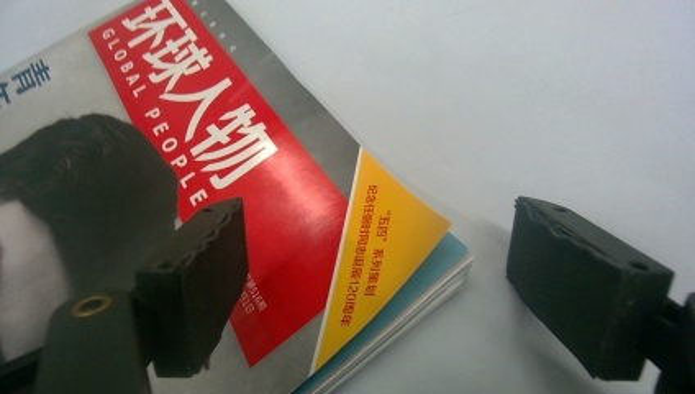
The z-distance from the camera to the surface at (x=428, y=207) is 0.112 metres.
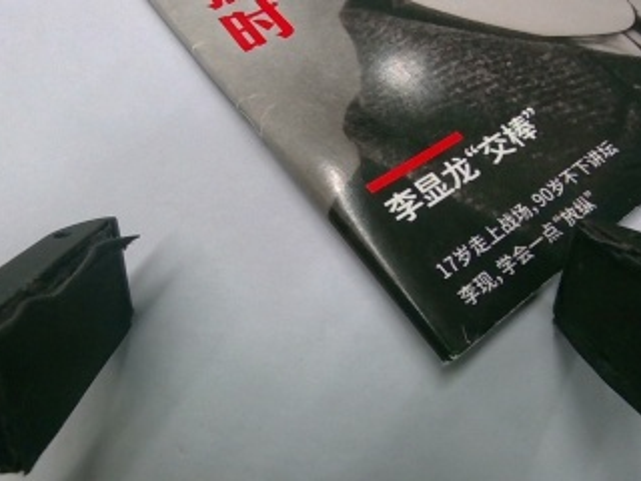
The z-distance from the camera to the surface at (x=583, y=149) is 0.123 metres.
